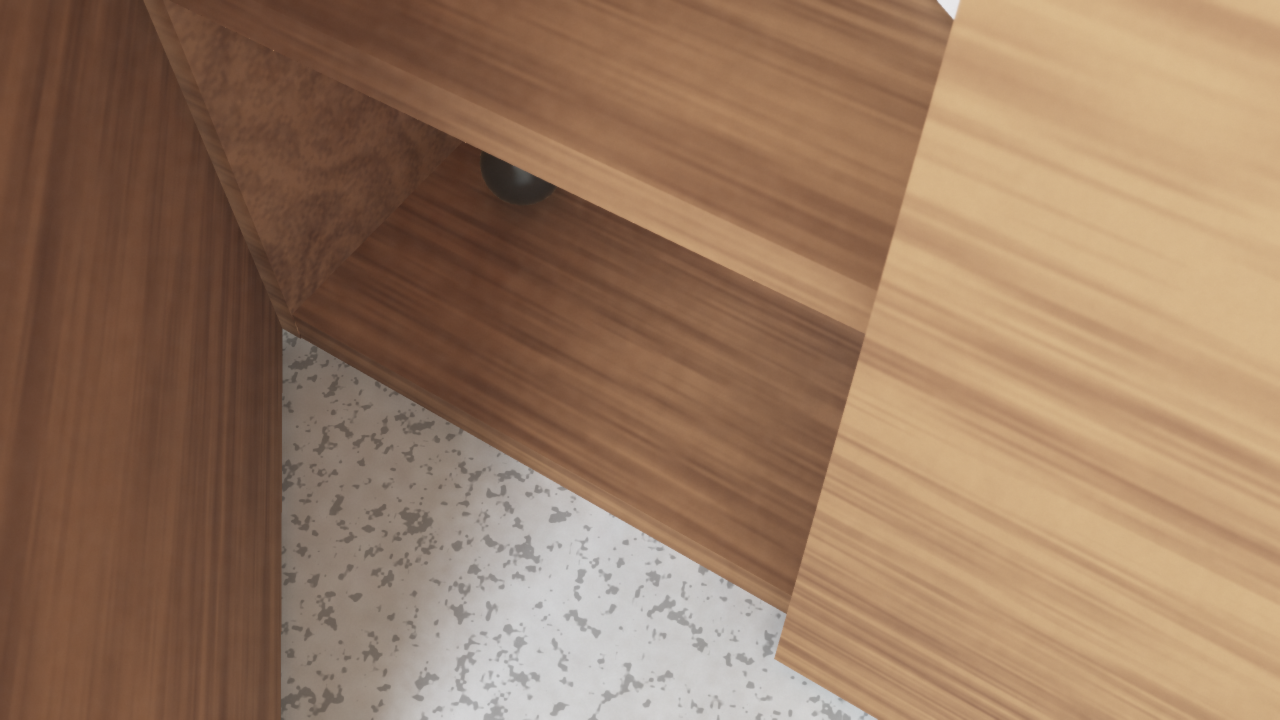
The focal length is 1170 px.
camera range to pixel [818, 156] = 9.2 inches.
pixel [859, 509] z distance from camera = 9.7 inches.
depth at pixel [139, 80] = 10.7 inches.
spatial distance pixel [1271, 134] to pixel [139, 80] = 9.3 inches.
more distant: pixel [509, 503] or pixel [972, 311] = Pixel [509, 503].
estimated depth of pixel [1271, 134] = 5.3 inches.
Distance (pixel [831, 516], pixel [509, 503]) = 5.4 inches.
